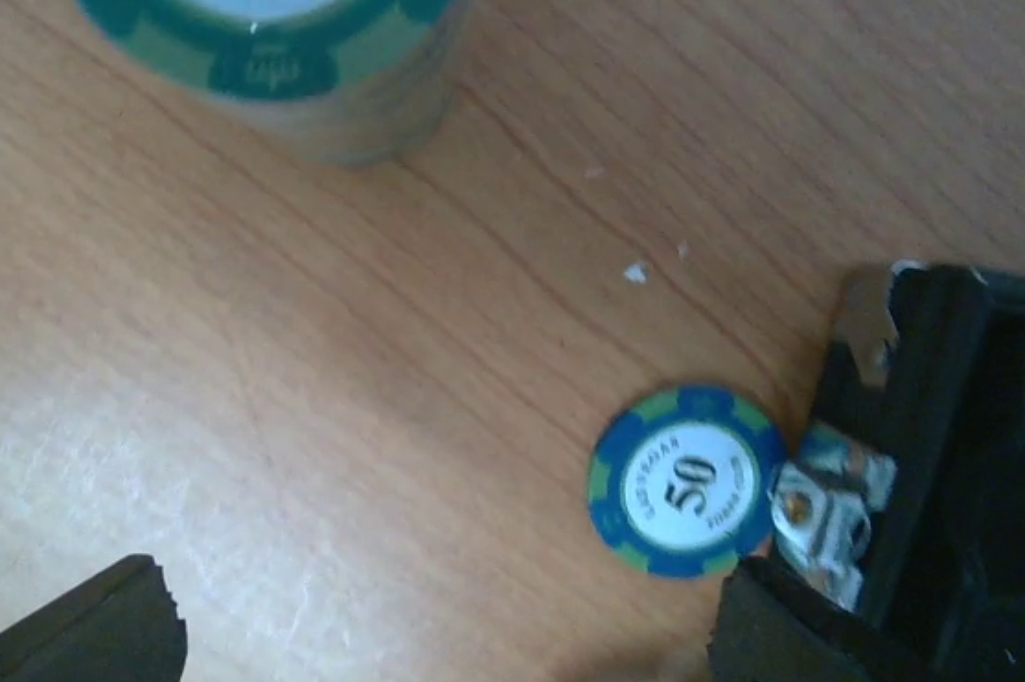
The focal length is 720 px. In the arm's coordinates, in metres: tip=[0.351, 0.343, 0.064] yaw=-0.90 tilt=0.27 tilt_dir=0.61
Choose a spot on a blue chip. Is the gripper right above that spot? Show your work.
Blue chip: at (687, 462)
Spot straight below the gripper: (443, 466)
Error right in the image ≈ 0.047 m
Error up in the image ≈ 0.002 m
Image right, in the arm's axes = (cos(yaw), sin(yaw)) = (cos(-0.90), sin(-0.90)) = (0.622, -0.783)
Image up, in the arm's axes = (-sin(yaw), cos(yaw)) = (0.783, 0.622)
Move = error right × image right + error up × image up = 0.047 × (0.622, -0.783) + 0.002 × (0.783, 0.622) = (0.031, -0.036) m
Target = tip + move = (0.351, 0.343) + (0.031, -0.036) = (0.382, 0.307) m
Distance to move = √(0.031² + (-0.036)²) = 0.048 m
Lined up (within 0.02 m)? 0.048 ≥ 0.02, so no
